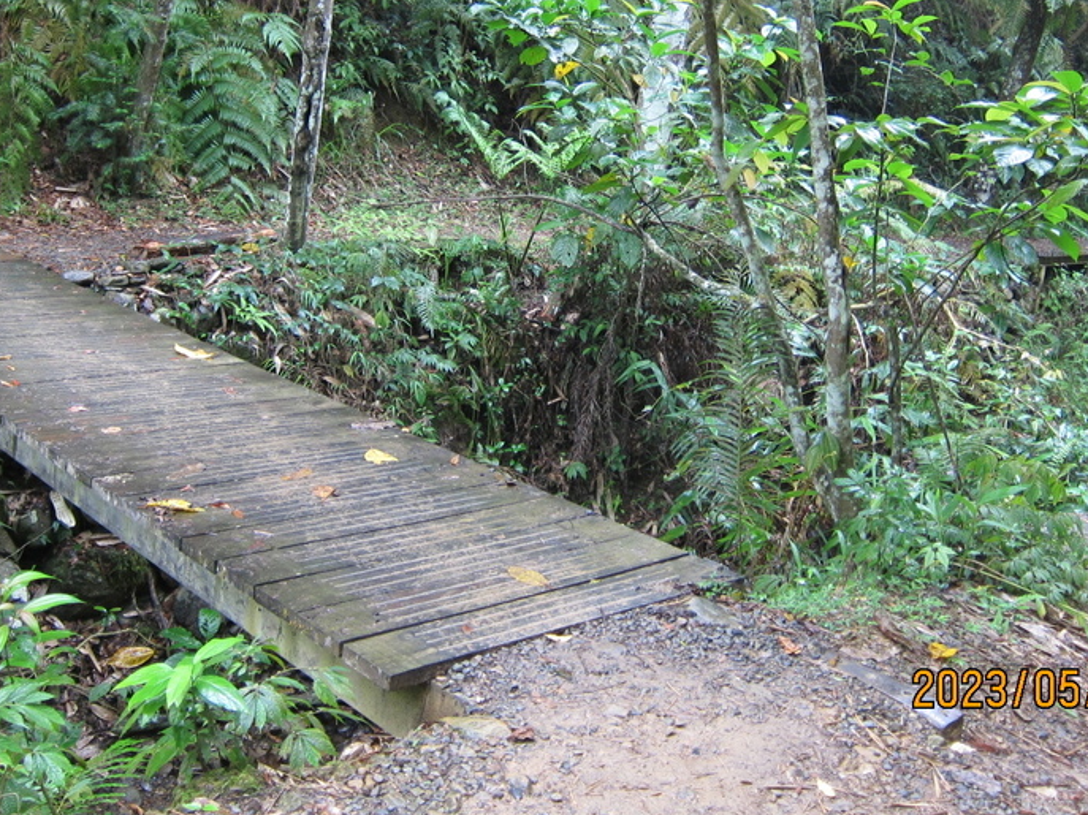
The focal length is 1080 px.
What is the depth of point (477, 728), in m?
2.38
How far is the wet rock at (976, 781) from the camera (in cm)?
231.4
